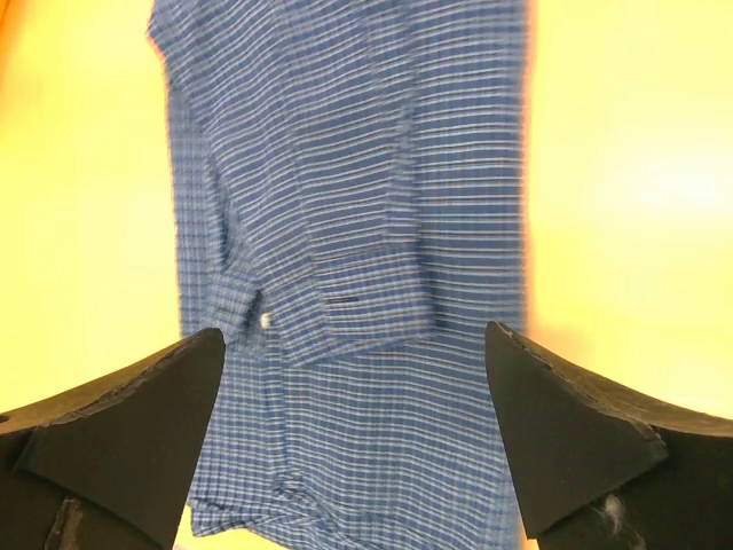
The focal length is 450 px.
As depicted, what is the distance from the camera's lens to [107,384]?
0.095m

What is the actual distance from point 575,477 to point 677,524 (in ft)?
0.081

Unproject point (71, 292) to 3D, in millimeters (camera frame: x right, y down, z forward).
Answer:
(-272, 13, 410)

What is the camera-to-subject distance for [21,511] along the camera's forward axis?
6.4 centimetres

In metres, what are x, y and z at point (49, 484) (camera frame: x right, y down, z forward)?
(-0.049, 0.032, 0.069)

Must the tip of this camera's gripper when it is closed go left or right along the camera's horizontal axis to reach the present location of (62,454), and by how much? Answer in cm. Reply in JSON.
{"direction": "left", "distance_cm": 4.4}

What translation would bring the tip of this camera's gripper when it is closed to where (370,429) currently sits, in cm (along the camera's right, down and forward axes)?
(0.6, 7.0, 11.8)

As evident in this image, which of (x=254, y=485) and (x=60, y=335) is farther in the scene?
(x=60, y=335)

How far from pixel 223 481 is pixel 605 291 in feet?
0.947

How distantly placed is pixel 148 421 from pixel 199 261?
23.1 centimetres

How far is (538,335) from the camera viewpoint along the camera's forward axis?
0.738ft

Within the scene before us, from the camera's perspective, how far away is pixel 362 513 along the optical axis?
274 millimetres

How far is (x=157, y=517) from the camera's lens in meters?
0.102

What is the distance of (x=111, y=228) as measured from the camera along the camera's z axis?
1.237ft

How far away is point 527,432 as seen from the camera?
0.110 meters

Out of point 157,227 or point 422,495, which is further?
point 157,227

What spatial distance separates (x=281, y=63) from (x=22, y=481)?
25.4 centimetres

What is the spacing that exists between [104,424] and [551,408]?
0.088m

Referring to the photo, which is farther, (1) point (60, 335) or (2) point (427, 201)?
(1) point (60, 335)

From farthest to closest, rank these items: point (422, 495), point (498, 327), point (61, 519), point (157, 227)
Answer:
point (157, 227) → point (422, 495) → point (498, 327) → point (61, 519)

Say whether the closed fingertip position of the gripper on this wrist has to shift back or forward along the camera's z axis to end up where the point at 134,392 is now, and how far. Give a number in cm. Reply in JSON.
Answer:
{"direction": "back", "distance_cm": 5.6}

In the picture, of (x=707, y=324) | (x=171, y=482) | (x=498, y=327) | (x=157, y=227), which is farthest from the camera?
(x=157, y=227)

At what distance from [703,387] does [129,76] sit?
42.1 centimetres

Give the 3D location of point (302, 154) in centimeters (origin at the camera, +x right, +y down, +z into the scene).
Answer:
(-3.8, -7.2, 26.3)

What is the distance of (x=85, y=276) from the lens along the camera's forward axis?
39.9 cm

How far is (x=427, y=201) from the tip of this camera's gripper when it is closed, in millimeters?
107

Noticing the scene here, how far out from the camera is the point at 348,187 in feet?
0.825
